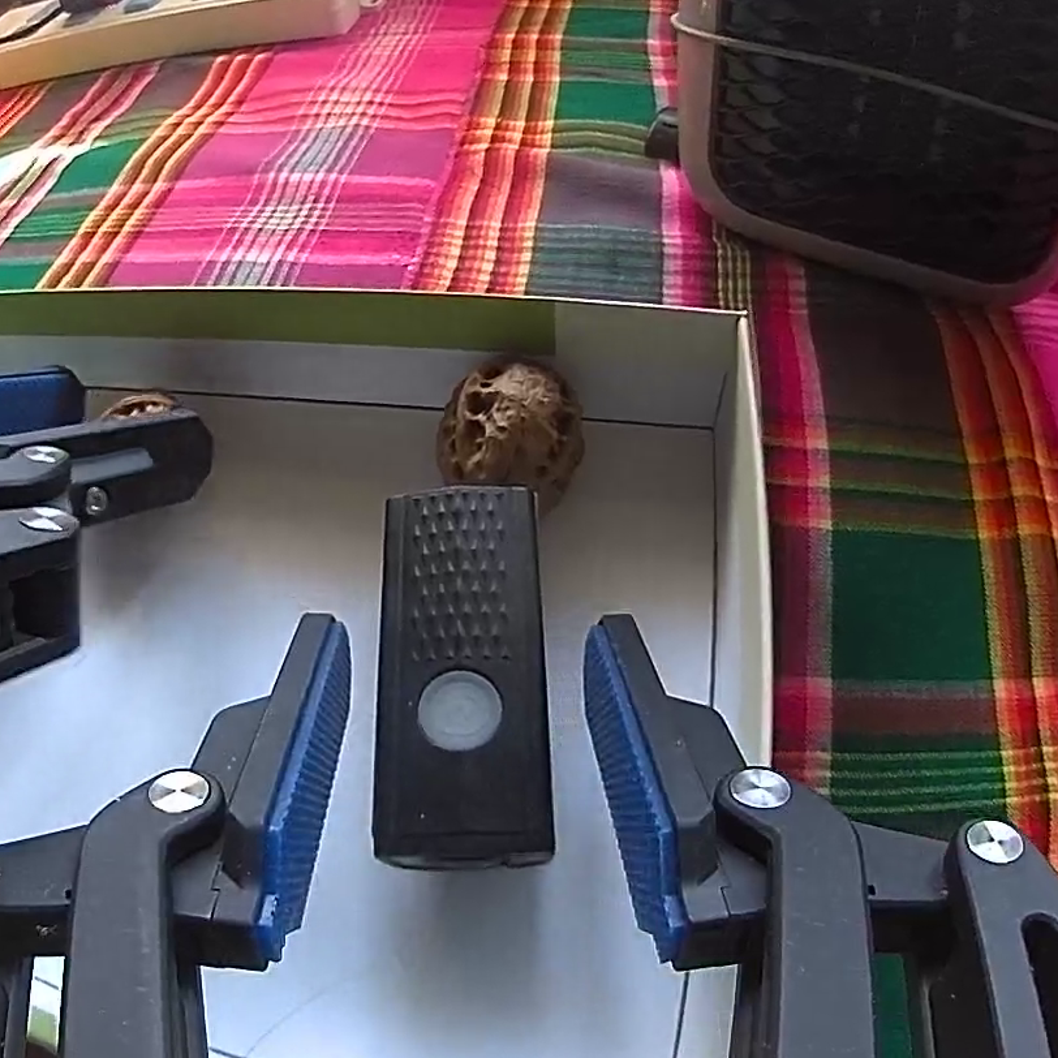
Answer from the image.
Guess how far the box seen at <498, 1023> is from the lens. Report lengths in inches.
The distance between the lens and the box seen at <498, 1023> is 4.1 inches.

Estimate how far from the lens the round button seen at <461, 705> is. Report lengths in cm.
The round button seen at <461, 705> appears at a camera distance of 11.9 centimetres.

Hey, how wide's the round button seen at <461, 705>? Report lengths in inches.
In reality, the round button seen at <461, 705> is 0.5 inches wide.

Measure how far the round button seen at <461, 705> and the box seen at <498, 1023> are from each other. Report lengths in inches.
The round button seen at <461, 705> and the box seen at <498, 1023> are 2.2 inches apart.

